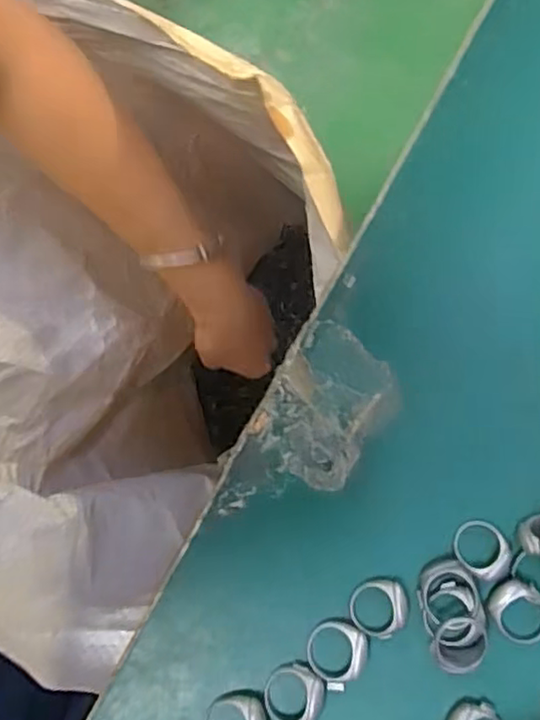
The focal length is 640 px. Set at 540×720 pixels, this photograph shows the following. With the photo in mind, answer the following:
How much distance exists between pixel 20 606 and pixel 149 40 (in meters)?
0.34

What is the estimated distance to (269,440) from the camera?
11.12 inches

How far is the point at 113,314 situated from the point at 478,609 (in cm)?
33.1

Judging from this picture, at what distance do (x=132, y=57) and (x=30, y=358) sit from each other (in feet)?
0.74

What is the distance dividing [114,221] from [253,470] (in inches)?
7.47

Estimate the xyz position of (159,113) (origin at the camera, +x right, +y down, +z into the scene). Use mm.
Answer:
(-106, -247, 623)

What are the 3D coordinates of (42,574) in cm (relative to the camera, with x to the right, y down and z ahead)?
(-12.6, 11.8, 39.9)

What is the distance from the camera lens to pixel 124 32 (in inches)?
15.81

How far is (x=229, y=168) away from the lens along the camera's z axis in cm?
80.7

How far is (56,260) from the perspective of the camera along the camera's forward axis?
1.509ft

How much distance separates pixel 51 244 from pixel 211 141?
33.8cm

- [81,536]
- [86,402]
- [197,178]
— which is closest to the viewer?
[81,536]

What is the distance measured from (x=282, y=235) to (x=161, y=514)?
1.992 ft

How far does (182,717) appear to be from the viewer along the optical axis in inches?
10.72

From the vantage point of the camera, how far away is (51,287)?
0.45m

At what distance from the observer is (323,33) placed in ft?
3.77

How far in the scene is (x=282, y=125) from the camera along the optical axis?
0.33 meters

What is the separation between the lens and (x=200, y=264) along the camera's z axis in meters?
0.42

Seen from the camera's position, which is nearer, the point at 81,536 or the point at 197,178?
the point at 81,536

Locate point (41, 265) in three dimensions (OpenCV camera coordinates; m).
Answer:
(-0.152, -0.068, 0.450)

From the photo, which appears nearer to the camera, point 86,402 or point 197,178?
point 86,402

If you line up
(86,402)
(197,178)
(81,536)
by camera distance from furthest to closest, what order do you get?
1. (197,178)
2. (86,402)
3. (81,536)

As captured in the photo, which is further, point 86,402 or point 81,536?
point 86,402
